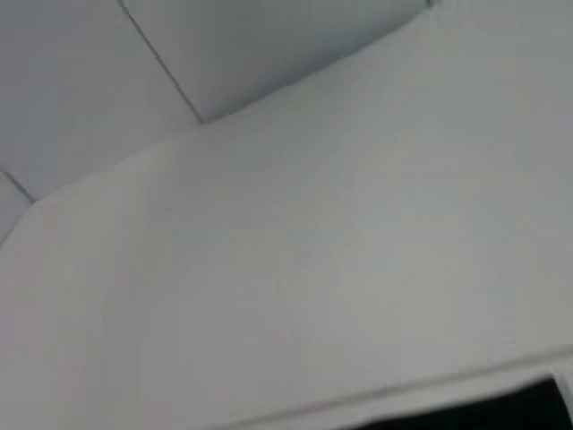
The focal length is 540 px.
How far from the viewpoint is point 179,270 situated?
1.983ft

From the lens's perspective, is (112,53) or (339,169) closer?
(339,169)

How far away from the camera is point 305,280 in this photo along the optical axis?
0.48 meters

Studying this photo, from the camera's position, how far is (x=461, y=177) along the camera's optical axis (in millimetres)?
479

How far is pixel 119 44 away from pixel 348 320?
63.5cm

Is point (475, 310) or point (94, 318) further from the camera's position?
point (94, 318)

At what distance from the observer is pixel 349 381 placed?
1.235 feet

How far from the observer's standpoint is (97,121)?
939mm

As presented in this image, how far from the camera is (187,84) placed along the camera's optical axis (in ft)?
2.93

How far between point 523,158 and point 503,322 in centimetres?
16.9

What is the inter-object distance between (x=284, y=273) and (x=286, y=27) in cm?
47.1

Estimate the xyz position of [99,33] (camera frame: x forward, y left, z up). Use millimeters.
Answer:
(839, 294, 281)

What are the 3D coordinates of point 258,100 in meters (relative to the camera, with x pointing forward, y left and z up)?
(0.890, 0.055, 0.190)

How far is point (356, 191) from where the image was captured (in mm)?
546

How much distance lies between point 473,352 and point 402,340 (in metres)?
0.05

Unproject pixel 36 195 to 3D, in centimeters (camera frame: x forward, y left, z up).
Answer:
(104.7, 48.9, 4.0)

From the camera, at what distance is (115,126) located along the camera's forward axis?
0.94 meters

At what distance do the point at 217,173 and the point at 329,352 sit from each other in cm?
40.5

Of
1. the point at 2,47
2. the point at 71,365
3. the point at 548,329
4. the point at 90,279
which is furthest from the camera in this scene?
the point at 2,47

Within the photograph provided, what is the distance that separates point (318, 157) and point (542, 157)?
26.0 centimetres

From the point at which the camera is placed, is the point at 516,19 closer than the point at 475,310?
No

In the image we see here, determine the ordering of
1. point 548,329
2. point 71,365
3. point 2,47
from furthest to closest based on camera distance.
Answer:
point 2,47 → point 71,365 → point 548,329

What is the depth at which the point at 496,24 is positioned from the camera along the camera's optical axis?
2.164 ft
